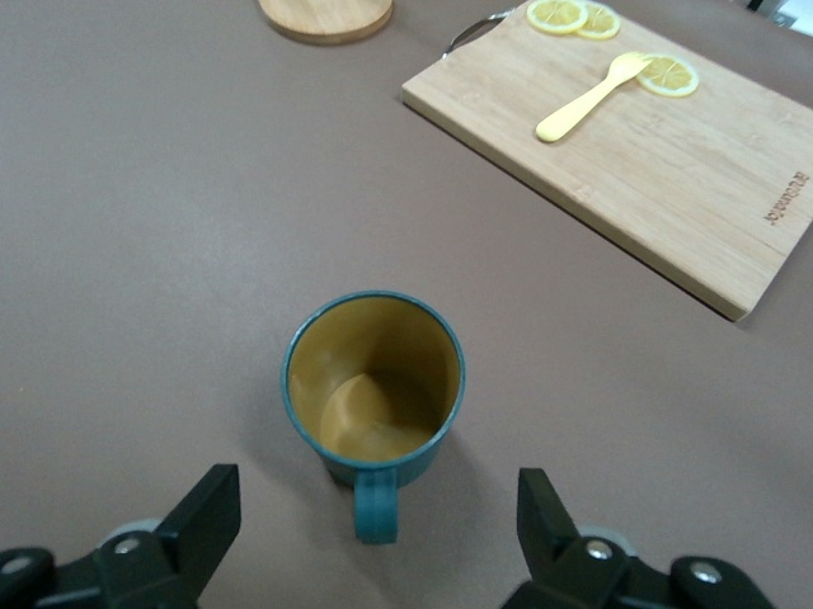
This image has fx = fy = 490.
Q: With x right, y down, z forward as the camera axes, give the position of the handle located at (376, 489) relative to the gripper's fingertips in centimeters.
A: (-0.4, 1.3, 4.1)
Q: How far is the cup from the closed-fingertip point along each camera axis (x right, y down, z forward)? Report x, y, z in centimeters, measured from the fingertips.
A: (-1.3, -2.5, 15.0)
